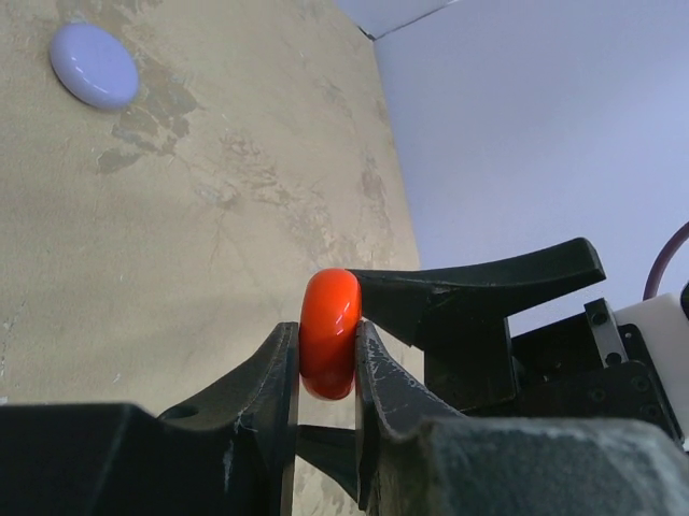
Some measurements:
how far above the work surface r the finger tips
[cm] 15.8
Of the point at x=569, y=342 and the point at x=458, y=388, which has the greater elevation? point at x=569, y=342
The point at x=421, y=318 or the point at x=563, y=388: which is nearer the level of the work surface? point at x=421, y=318
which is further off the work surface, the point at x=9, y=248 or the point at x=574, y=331 point at x=574, y=331
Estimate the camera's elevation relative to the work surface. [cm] 23.8
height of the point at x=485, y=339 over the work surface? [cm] 19.4
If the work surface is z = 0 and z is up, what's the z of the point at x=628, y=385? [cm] 24.8
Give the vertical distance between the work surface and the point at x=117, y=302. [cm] 0.0
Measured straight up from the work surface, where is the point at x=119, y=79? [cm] 1.9
